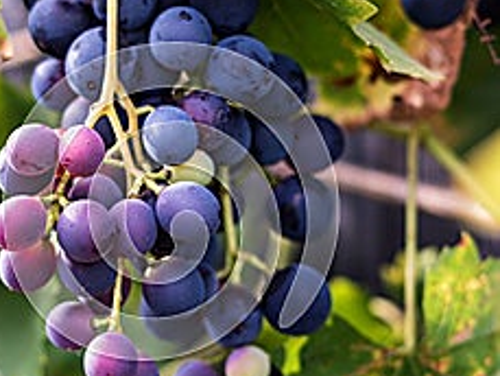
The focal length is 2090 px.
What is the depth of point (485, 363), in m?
0.474
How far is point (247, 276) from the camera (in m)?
0.432
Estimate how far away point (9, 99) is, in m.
0.540
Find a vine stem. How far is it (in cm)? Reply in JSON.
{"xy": [411, 239], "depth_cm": 49.6}
